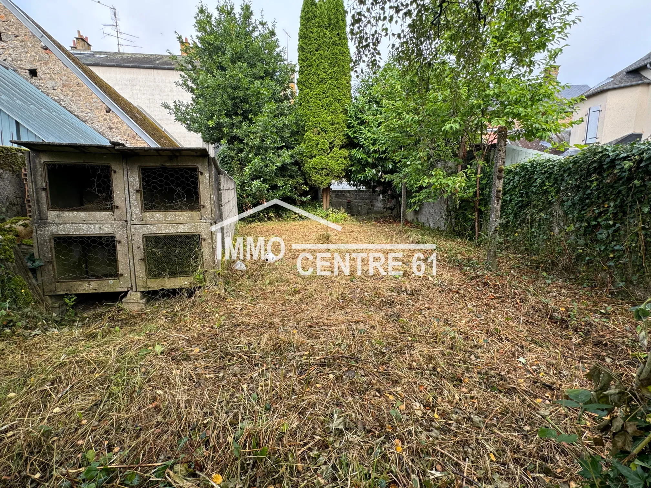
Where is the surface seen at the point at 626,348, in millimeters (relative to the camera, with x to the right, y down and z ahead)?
(2291, 792, 2143)

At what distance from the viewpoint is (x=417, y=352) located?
2.13m

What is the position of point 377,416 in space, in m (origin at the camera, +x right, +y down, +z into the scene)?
(0.29, 0.97, 1.58)

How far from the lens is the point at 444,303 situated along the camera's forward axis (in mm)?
3031

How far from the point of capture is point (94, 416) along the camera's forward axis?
1.54 meters

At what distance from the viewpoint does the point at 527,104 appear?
3.70m

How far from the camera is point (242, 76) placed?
849cm

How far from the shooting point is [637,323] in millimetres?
2436

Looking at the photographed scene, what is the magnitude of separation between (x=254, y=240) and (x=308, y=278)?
8.79 feet

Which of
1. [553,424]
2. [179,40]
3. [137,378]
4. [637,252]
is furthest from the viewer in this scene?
[179,40]

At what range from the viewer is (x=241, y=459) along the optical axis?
1339mm

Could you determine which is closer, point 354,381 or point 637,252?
point 354,381

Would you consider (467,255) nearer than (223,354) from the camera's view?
No

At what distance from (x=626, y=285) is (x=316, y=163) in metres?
8.16

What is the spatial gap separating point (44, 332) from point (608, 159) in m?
5.75

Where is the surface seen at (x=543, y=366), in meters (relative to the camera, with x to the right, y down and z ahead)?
(1.57, 0.88, 2.03)

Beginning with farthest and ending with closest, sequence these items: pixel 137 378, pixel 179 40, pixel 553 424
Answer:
pixel 179 40 → pixel 137 378 → pixel 553 424

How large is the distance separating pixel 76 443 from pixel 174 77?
49.1 feet

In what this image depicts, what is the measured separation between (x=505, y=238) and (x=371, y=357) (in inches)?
155

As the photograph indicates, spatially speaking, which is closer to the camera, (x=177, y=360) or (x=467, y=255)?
(x=177, y=360)

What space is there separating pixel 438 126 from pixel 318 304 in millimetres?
3768

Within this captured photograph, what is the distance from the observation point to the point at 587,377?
0.83 meters

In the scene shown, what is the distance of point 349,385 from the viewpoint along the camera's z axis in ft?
5.93
